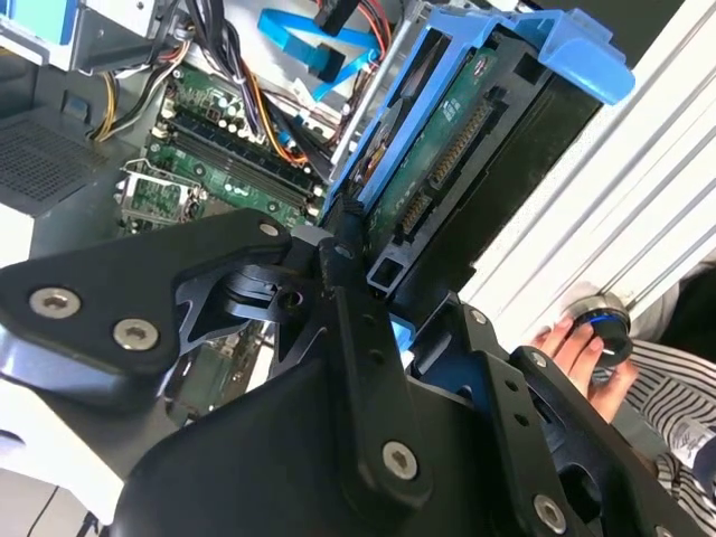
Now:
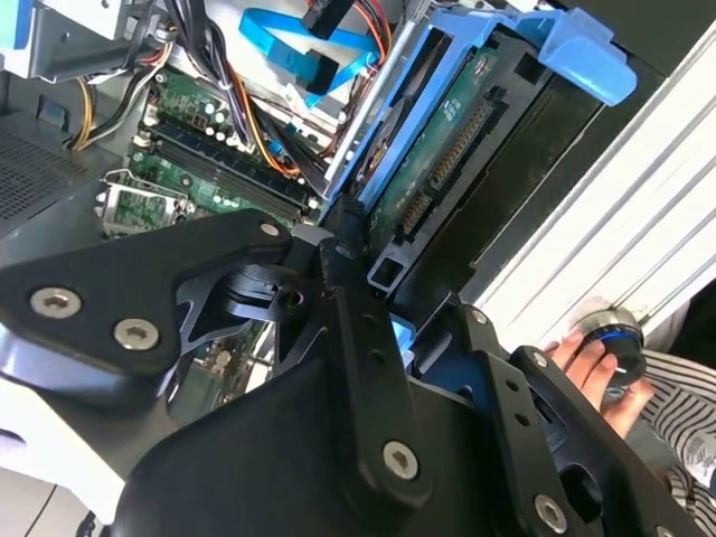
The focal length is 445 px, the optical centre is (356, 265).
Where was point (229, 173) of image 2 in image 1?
[240, 163]
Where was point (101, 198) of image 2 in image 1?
[120, 186]
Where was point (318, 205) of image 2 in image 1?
[323, 192]
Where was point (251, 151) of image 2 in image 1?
[260, 142]
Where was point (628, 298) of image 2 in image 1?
[616, 283]
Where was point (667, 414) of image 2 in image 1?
[655, 401]
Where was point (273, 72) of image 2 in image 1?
[281, 68]
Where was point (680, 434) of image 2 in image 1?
[667, 420]
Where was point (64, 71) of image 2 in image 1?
[98, 64]
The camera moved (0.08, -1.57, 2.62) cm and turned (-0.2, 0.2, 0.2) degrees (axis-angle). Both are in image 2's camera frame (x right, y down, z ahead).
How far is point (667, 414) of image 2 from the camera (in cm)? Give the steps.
In image 1: (655, 401)
Lens distortion: small
With the camera's turn undone = (655, 401) rotated by (0.2, -0.2, -0.2) degrees = (653, 398)
Shift in y = 398 − 414 = -16 px
Pixels from centre = 398 − 265 = 133 px
Depth = (focal length × move down − pixels from centre × move ahead) / shift = (445 × (-1.57) − 133 × 2.62) / (-16) = (-698.65 − 348.46) / (-16) = -1047.11 / (-16) = 65.4 cm
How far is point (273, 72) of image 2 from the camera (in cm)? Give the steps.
In image 1: (281, 68)
Lens distortion: small
With the camera's turn undone = (281, 68) rotated by (0.2, -0.2, -0.2) degrees = (279, 66)
Shift in x = 279 − 273 = 6 px, too small to triangulate
Depth by eye ≈ 35.2 cm
